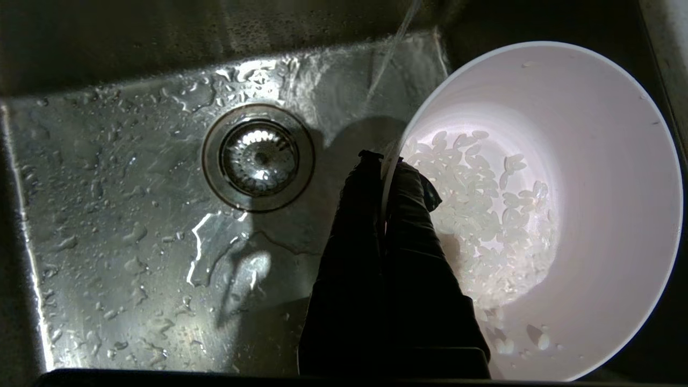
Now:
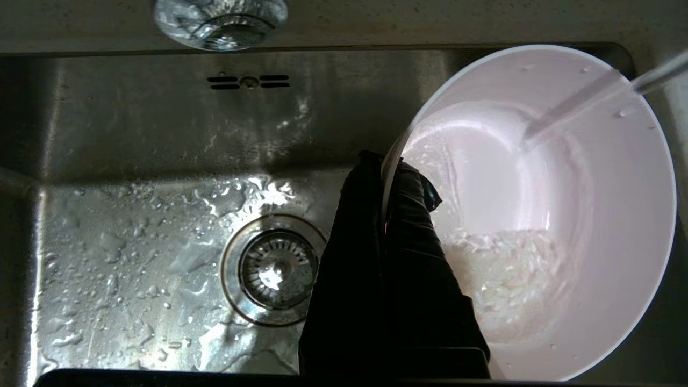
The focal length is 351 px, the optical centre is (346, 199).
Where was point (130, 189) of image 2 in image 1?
[95, 94]
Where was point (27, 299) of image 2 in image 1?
[14, 211]
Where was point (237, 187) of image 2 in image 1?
[205, 81]
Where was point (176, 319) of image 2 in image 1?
[166, 215]
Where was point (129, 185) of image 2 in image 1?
[93, 90]
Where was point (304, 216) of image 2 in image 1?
[278, 104]
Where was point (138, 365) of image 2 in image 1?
[138, 261]
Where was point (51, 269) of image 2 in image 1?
[31, 180]
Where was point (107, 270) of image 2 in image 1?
[88, 176]
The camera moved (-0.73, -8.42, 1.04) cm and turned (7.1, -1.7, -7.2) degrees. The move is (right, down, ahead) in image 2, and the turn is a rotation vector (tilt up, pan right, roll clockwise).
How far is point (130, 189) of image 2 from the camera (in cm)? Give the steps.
Match in image 1: (95, 94)
Lens distortion: small
With the camera's turn undone = (95, 94) rotated by (-7.1, 1.7, 7.2) degrees = (130, 113)
Parallax in y = 113 - 189 = -76 px
Pixels from centre = 113 - 199 = -86 px
Depth = (focal length * move down - pixels from centre * move ahead) / parallax = (351 * (-8.42) - (-86) * 1.04) / (-76) = (-2955.42 - (-89.44)) / (-76) = -2865.98 / (-76) = 37.7 cm
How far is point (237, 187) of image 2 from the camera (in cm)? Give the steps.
Match in image 1: (205, 81)
Lens distortion: small
With the camera's turn undone = (205, 81) rotated by (-7.1, 1.7, 7.2) degrees = (234, 113)
Parallax in y = 113 - 187 = -74 px
Pixels from centre = 113 - 199 = -86 px
Depth = (focal length * move down - pixels from centre * move ahead) / parallax = (351 * (-8.42) - (-86) * 1.04) / (-74) = (-2955.42 - (-89.44)) / (-74) = -2865.98 / (-74) = 38.7 cm
